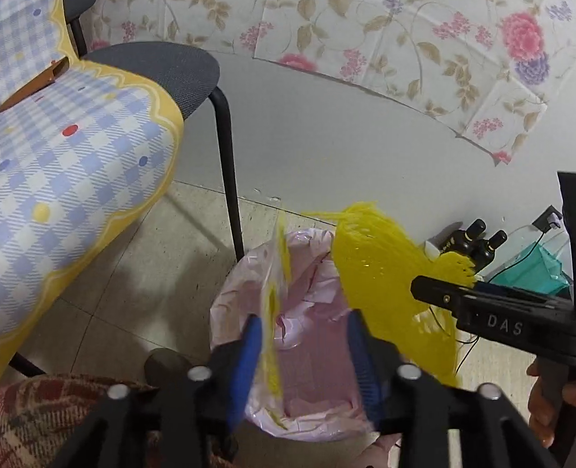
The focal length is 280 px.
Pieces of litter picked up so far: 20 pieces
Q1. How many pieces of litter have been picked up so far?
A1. 20 pieces

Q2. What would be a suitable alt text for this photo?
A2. Black gripper fingers reach toward a pink-lined container on a tiled floor, with crinkly yellow material hanging over it.

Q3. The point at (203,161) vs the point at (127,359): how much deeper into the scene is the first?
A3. About 232 millimeters.

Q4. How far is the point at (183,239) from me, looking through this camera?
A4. Around 673 millimeters.

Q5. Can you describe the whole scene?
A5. A round container lined with pink plastic stands on a tiled floor against a pale wall, with crumpled yellow material above it. A table with a checked cloth and a dark chair are on the left. Black gripper parts show at the bottom and a hand-held black device is at the right.

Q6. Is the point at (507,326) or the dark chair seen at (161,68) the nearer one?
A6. Closer: the point at (507,326)

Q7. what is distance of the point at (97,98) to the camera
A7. About 203 millimeters from the camera.

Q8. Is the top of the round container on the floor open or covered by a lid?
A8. Open, with no lid

